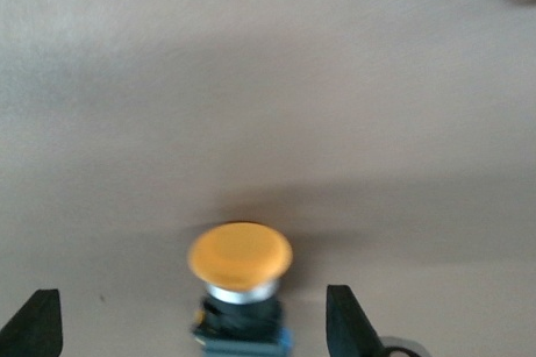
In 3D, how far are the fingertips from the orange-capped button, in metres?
0.023
